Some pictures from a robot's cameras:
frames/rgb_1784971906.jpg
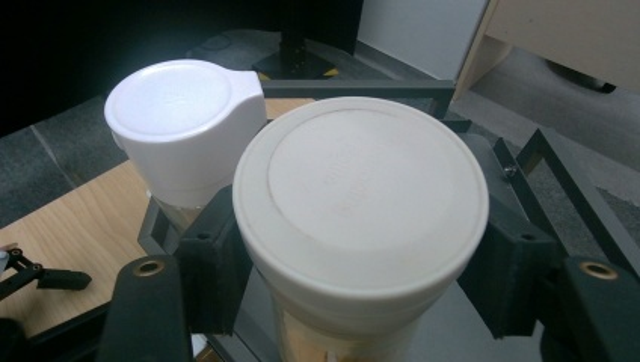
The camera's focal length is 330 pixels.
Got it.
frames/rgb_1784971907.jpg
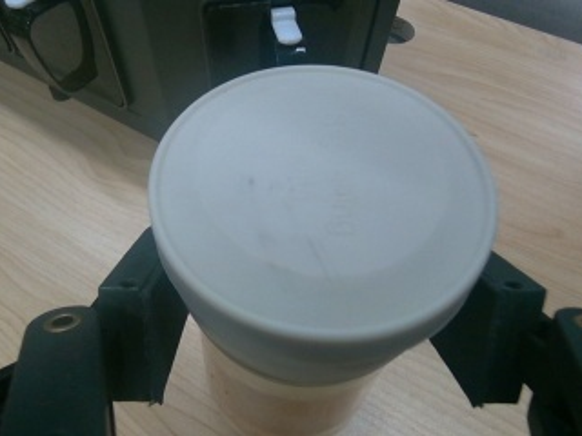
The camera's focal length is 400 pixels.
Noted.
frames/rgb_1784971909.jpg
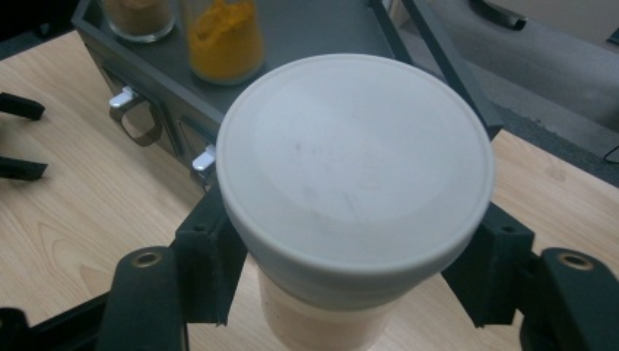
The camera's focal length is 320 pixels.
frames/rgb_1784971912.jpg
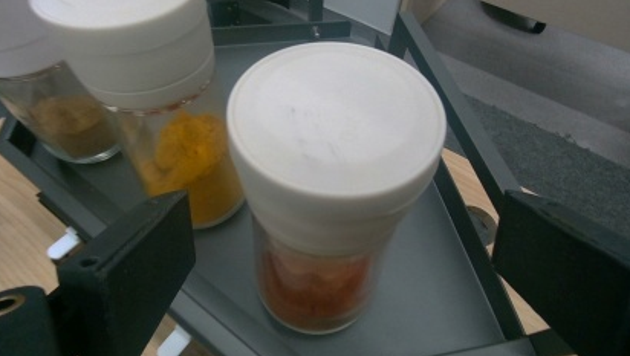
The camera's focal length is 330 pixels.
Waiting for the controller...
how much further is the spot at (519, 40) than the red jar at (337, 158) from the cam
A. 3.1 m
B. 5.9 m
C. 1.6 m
C. 1.6 m
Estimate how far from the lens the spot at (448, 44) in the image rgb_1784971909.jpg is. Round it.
0.2 m.
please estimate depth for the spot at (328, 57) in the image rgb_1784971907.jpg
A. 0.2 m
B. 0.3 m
A. 0.2 m
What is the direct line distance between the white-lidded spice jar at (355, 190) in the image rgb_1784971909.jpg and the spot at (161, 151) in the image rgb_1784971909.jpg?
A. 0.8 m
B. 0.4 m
B. 0.4 m
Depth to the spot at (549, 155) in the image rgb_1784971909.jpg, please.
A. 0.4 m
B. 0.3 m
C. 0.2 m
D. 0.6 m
A. 0.4 m
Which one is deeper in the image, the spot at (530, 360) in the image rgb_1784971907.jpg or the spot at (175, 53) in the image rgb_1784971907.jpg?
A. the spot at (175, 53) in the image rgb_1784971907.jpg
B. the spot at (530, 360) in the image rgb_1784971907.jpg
A. the spot at (175, 53) in the image rgb_1784971907.jpg
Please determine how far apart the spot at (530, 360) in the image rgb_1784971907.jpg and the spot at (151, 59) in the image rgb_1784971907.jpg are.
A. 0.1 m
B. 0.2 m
B. 0.2 m
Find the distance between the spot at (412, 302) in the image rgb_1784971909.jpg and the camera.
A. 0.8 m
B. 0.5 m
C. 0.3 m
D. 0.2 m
C. 0.3 m
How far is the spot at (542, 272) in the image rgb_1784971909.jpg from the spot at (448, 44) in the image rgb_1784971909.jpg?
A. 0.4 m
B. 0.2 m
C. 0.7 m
B. 0.2 m
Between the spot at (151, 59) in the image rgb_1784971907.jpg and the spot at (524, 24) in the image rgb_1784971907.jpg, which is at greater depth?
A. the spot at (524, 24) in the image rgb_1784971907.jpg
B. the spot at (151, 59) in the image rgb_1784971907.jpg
A. the spot at (524, 24) in the image rgb_1784971907.jpg
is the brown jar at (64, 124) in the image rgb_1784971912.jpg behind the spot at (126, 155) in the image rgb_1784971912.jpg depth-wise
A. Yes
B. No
A. Yes
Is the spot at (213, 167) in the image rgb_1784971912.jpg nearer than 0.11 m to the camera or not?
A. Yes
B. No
B. No
